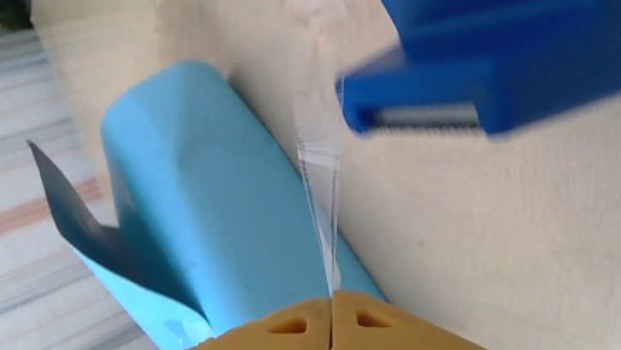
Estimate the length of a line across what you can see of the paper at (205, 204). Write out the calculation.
True size ≈ 10.6 cm
Edge pixels: (90, 268), (288, 159)
Apparent size = √((288 - 90)² + (268 - 159)²) = 226 px
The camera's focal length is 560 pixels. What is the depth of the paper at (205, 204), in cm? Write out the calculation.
Depth = focal length × true size / apparent size = 560 × 10.6 / 226 = 26.3 cm
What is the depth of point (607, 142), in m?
0.15
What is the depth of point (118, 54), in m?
0.51
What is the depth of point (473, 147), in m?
0.19
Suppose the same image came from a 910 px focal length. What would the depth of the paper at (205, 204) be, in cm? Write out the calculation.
Depth = focal length × true size / apparent size = 910 × 10.6 / 226 = 42.7 cm
